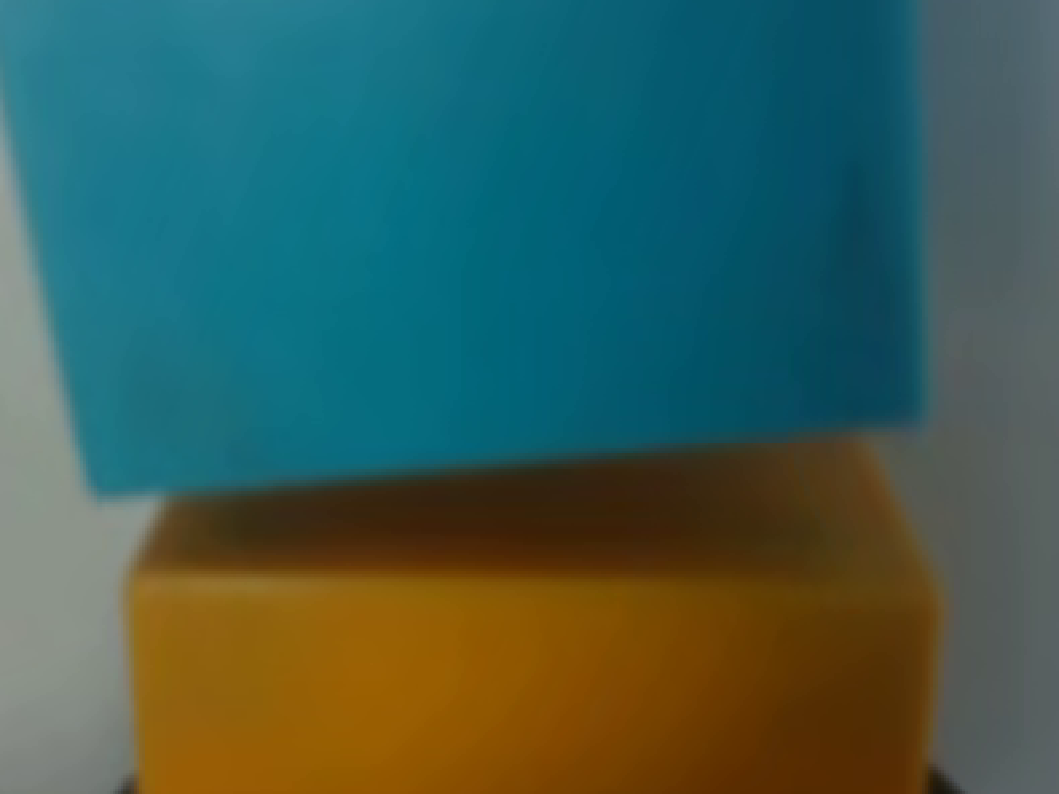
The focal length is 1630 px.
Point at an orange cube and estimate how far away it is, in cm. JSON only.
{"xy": [526, 749], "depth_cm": 8.0}
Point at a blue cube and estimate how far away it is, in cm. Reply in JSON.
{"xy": [446, 108], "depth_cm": 7.2}
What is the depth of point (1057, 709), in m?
0.122
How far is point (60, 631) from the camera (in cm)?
12.0
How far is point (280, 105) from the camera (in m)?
0.070
